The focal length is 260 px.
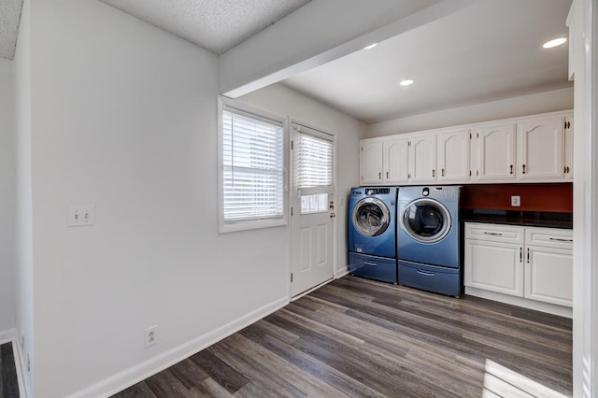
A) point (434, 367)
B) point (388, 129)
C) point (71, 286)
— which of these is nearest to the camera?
point (71, 286)

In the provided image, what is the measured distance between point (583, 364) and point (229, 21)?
8.80ft

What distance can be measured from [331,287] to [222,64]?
9.22ft

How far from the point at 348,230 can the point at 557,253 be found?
2.25 meters

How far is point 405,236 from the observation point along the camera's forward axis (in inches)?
134

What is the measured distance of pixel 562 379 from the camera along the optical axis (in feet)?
5.65

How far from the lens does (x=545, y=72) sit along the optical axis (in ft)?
8.42

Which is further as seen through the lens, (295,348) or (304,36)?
(295,348)

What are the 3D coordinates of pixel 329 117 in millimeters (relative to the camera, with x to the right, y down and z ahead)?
(414, -1114, 3521)

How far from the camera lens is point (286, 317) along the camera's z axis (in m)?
2.61

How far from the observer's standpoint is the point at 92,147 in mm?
1526

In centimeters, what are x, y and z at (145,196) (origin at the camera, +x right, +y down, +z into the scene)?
(-104, -2, 174)

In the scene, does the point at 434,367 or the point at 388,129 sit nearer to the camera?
the point at 434,367

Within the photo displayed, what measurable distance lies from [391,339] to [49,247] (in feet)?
8.12

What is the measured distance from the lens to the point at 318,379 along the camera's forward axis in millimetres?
1747

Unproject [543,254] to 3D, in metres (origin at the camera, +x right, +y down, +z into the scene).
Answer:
(2.51, 0.57, 2.65)

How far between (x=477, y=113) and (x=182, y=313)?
13.6ft

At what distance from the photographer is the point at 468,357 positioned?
6.44 feet

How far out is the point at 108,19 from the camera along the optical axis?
1.58 metres

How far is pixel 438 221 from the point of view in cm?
322

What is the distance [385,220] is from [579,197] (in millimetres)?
2377

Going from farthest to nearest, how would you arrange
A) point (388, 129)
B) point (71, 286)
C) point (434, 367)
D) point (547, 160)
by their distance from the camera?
point (388, 129) → point (547, 160) → point (434, 367) → point (71, 286)

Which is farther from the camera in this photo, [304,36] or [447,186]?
[447,186]
